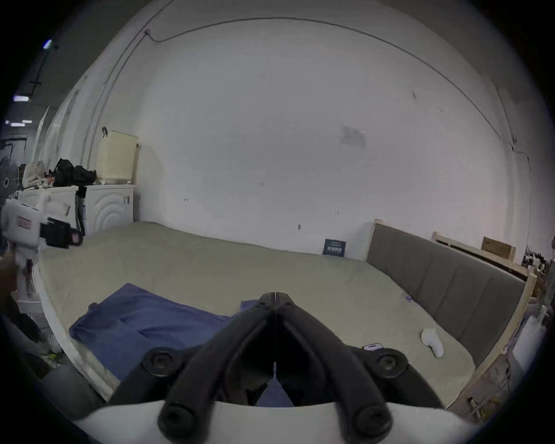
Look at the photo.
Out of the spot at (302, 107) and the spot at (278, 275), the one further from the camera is the spot at (302, 107).
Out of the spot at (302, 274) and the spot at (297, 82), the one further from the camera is the spot at (297, 82).
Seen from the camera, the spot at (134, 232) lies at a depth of 36in.
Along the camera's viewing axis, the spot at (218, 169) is 48in out.
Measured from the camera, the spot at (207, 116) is 45in away.
